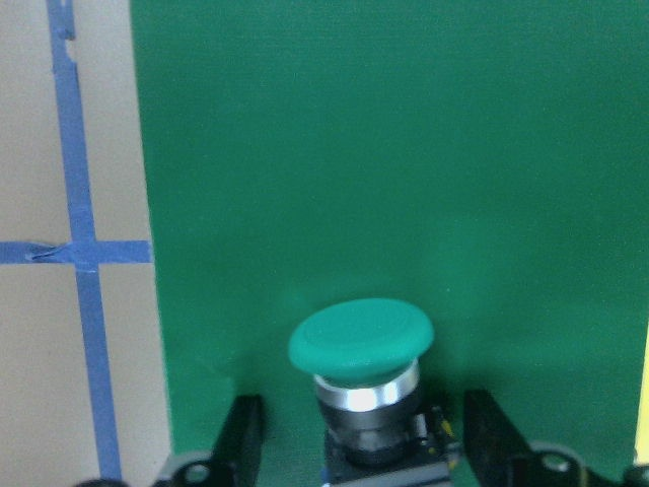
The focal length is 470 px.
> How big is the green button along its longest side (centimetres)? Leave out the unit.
4.1
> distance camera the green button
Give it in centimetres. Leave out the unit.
12.4
